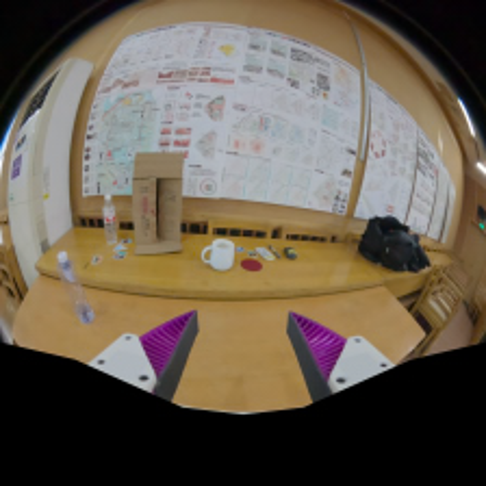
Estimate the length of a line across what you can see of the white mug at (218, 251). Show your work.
Actual size ~ 11.4 cm
Opposite edges: (218, 239), (218, 270)
Apparent size = 270 - 239 = 31 px
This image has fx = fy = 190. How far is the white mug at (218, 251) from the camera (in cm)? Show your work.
Depth = focal length * actual size / apparent size = 190 * 11.4 / 31 = 69.9 cm
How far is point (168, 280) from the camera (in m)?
0.601
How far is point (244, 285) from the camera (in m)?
0.654
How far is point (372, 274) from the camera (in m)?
0.853
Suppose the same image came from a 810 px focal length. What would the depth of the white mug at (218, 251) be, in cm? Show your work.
Depth = focal length * actual size / apparent size = 810 * 11.4 / 31 = 297.9 cm
